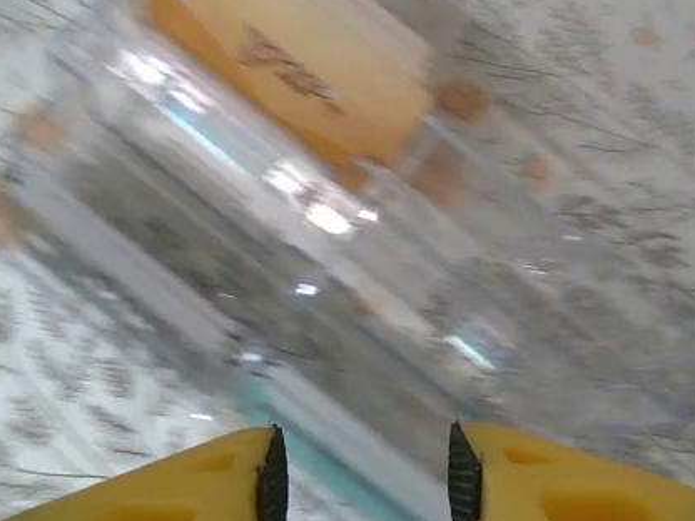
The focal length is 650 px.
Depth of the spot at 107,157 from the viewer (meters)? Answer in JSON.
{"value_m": 0.251}
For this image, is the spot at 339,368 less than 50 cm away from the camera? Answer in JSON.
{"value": true}
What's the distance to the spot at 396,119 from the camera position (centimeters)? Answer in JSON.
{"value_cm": 16.3}
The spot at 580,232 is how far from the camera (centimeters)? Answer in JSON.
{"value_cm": 28.7}
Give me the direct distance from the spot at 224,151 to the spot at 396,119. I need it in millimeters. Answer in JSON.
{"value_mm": 116}
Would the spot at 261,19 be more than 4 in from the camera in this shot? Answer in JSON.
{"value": true}
